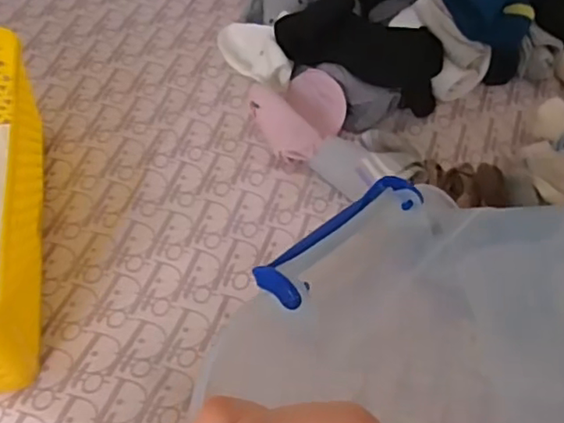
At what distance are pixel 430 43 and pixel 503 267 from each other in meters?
0.239

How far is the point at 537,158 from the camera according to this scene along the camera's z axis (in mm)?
504

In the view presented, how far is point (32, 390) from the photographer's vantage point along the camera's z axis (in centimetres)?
45.0

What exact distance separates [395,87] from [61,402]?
0.401 metres

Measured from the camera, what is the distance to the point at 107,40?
2.127 ft

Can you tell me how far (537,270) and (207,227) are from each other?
0.271 metres

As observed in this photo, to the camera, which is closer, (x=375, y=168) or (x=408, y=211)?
(x=408, y=211)

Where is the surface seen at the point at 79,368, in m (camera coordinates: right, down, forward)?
(-0.151, 0.117, 0.458)

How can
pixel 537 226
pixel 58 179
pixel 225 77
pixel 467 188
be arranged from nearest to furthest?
pixel 537 226 < pixel 467 188 < pixel 58 179 < pixel 225 77

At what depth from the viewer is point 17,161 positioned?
43.0 cm

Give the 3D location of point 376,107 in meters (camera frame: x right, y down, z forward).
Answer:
(0.091, -0.100, 0.579)

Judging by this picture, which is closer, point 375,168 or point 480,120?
point 375,168

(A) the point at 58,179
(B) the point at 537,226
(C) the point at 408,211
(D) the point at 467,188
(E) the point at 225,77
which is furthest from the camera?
(E) the point at 225,77

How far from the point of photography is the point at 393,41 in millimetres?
577

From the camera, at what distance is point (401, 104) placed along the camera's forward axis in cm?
60.1

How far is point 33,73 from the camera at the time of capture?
24.37 inches

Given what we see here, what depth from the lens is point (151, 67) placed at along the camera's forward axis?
2.066ft

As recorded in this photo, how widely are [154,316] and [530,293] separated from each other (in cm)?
29.1

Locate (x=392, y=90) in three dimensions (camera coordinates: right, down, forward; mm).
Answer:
(107, -117, 581)

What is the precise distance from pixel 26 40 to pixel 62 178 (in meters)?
0.187

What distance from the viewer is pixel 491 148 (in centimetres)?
59.4

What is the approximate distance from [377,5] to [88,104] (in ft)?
1.027

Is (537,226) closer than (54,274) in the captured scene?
Yes
